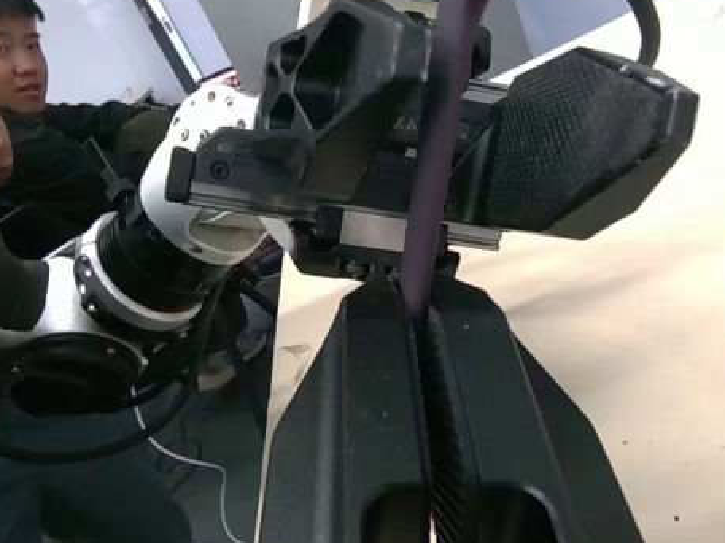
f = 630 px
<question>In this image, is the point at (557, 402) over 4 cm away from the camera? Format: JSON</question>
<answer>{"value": true}</answer>
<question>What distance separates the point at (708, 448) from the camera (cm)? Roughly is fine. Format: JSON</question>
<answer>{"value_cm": 22}</answer>
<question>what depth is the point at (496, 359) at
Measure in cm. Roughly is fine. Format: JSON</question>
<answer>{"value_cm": 7}</answer>
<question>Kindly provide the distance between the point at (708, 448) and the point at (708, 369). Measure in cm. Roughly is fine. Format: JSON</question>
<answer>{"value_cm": 4}</answer>
